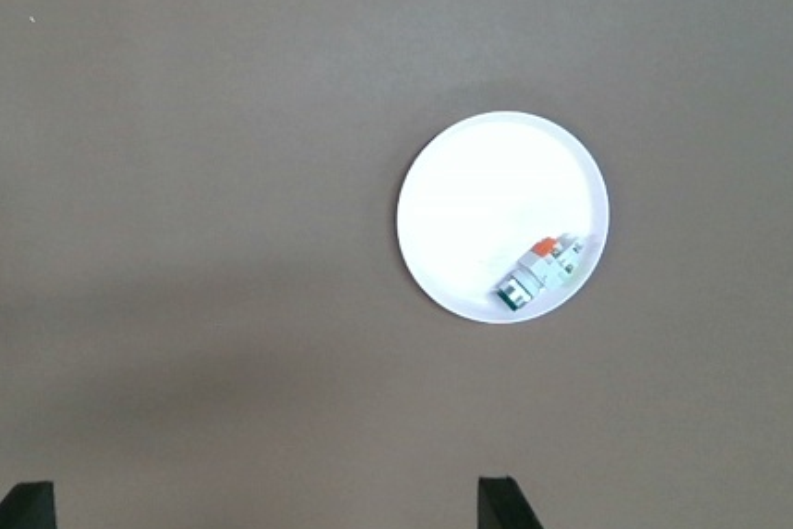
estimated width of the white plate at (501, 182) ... 19 cm.
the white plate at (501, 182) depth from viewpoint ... 63 cm.
